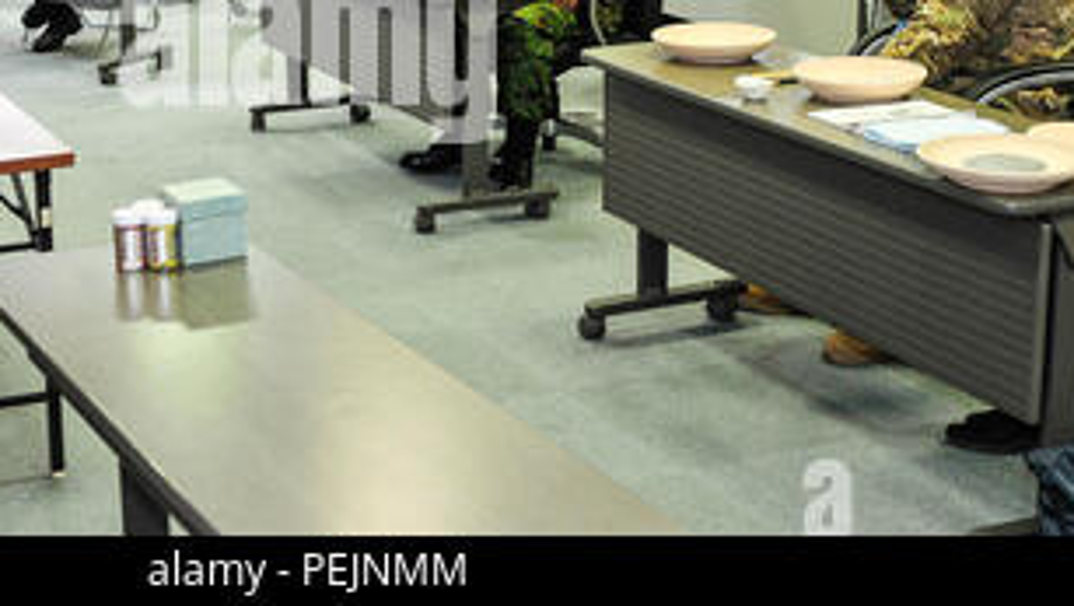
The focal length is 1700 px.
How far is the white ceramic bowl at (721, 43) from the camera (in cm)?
400.4
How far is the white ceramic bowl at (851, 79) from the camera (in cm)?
356.8
